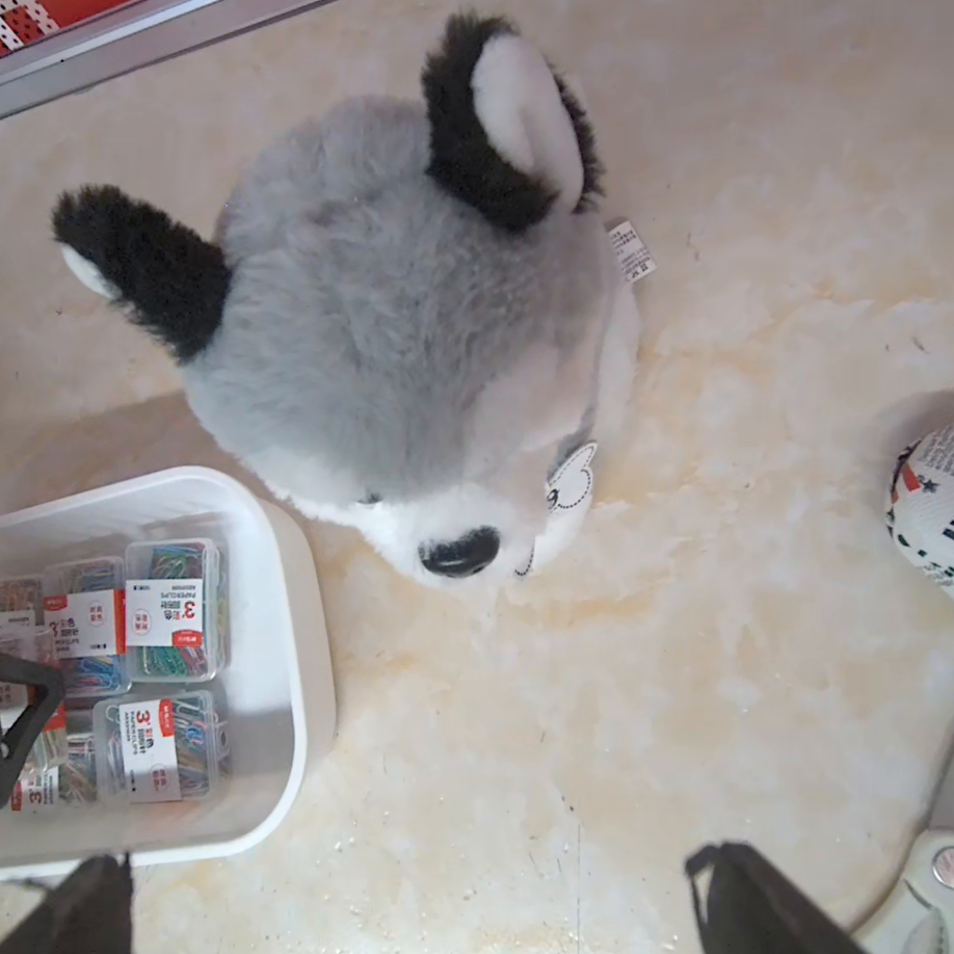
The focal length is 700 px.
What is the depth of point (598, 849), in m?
0.326
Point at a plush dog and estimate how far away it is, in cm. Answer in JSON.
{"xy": [399, 320], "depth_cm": 14.4}
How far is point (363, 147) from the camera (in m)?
0.151
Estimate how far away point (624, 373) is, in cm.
31.0
